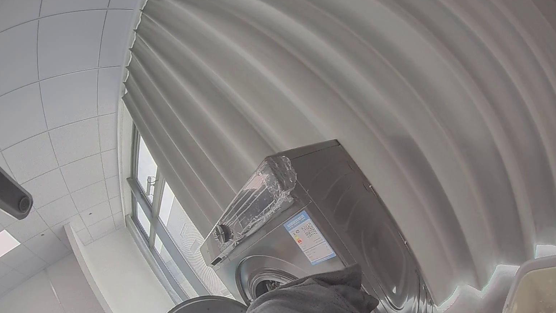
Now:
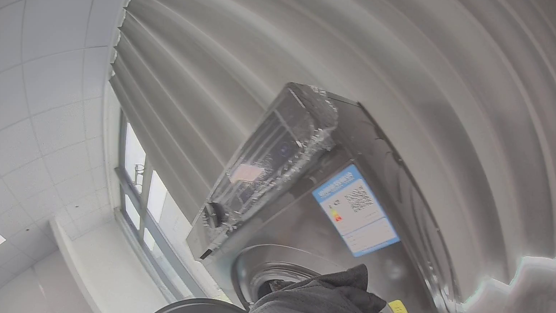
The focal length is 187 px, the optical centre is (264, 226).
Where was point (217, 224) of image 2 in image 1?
[225, 239]
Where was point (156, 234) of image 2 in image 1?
[166, 240]
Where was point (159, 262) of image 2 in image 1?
[169, 267]
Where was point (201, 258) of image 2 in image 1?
[212, 264]
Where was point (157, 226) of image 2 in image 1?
[167, 233]
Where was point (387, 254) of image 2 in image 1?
[330, 263]
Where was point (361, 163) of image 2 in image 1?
[310, 208]
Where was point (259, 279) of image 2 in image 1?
[257, 279]
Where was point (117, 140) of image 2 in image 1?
[129, 153]
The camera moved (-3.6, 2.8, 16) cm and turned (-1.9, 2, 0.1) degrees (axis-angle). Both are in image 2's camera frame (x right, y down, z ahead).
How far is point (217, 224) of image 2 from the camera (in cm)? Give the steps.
In image 1: (225, 239)
Lens distortion: small
With the camera's turn undone = (225, 239) rotated by (1.9, -2, -0.1) degrees = (218, 233)
Shift in y = 233 - 224 = 9 px, too small to triangulate
Depth by eye: about 39.3 cm
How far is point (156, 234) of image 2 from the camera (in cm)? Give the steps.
In image 1: (166, 240)
Lens distortion: too large to triangulate
Depth by eye: about 254.6 cm
